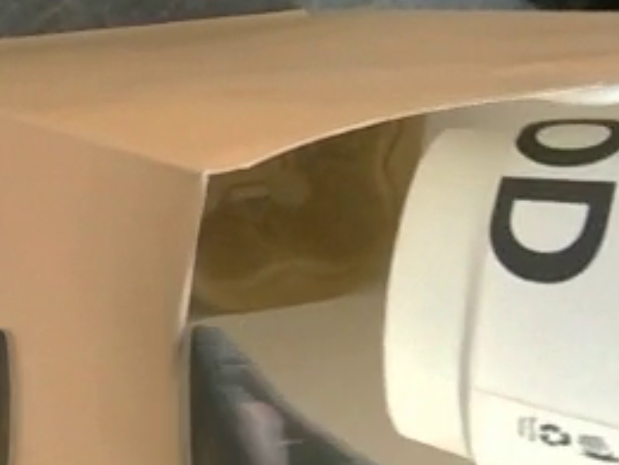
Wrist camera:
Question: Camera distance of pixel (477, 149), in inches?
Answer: Approximately 7.4 inches.

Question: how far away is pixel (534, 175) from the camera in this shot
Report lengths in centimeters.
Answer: Approximately 18.0 centimeters.

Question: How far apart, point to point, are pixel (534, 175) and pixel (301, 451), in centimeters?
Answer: Approximately 9.7 centimeters.

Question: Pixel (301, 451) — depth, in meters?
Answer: Approximately 0.096 meters.

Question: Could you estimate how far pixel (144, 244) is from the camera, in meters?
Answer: Approximately 0.135 meters.

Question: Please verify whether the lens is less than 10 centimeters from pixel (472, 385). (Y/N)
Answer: N.

